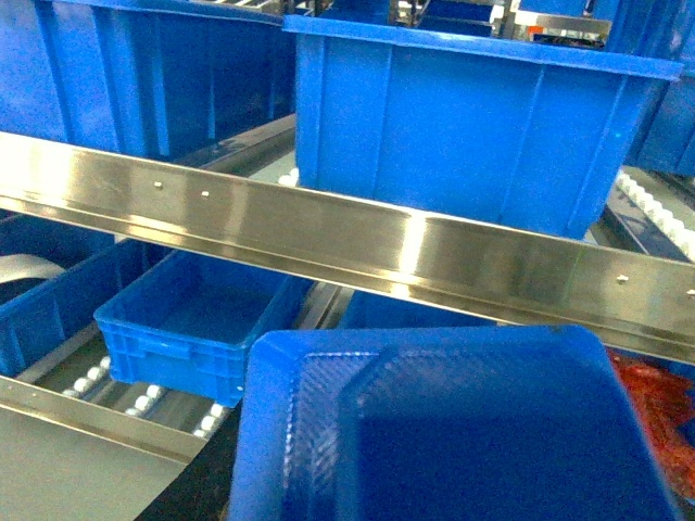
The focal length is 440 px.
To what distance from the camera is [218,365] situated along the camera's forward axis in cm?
82.7

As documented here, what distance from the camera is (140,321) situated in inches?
38.42

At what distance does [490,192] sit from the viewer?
43.5 cm

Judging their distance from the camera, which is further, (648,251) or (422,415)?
(648,251)

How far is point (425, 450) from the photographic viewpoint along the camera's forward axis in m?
0.07

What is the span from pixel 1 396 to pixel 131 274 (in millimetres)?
390

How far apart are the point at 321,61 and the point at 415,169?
0.14m

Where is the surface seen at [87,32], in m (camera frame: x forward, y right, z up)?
(0.421, -0.260, 0.231)

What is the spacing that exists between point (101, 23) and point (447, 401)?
499 millimetres

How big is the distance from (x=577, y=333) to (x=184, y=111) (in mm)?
524

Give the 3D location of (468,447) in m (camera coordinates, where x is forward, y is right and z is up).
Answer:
(0.067, 0.017, -0.027)

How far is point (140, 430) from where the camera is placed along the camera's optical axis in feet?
2.71

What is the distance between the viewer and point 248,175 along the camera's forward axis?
538 mm

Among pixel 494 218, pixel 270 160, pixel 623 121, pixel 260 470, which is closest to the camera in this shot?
pixel 260 470

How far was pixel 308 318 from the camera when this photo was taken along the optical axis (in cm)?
116.3

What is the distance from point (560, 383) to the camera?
77mm

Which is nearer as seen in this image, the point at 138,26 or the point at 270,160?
the point at 138,26

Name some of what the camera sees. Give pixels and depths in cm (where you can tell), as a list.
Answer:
- bottom shelf [98,418]: 84.0 cm
- empty blue bin [194,326]
